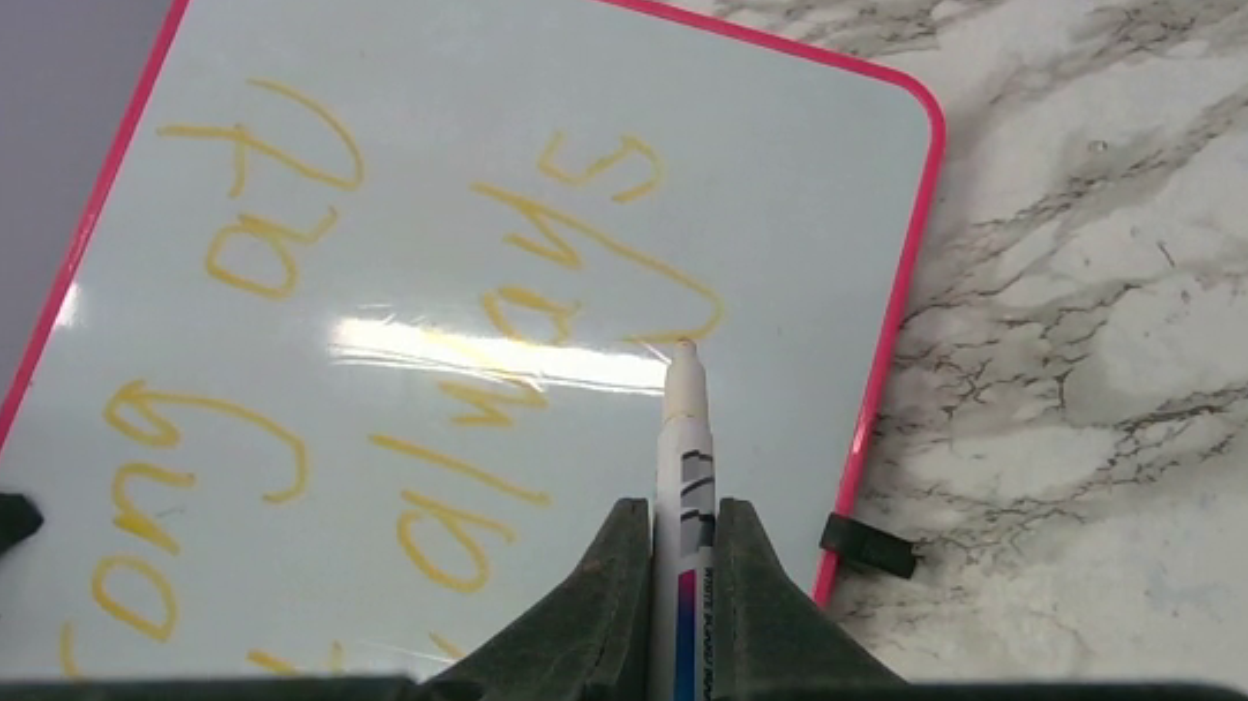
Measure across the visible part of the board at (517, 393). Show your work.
Actual size ~ 30.9 cm
Edges: (63, 267), (855, 487)
Size in pixels = sqrt((855 - 63)**2 + (487 - 267)**2) = 822 px
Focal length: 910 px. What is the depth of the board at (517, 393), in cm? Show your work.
Distance = focal length * actual size / size in pixels = 910 * 30.9 / 822 = 34.2 cm
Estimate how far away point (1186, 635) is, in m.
0.279
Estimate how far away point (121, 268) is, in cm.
34.1
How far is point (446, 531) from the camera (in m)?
0.318
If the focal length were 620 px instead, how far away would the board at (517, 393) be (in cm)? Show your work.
Distance = focal length * actual size / size in pixels = 620 * 30.9 / 822 = 23.3 cm
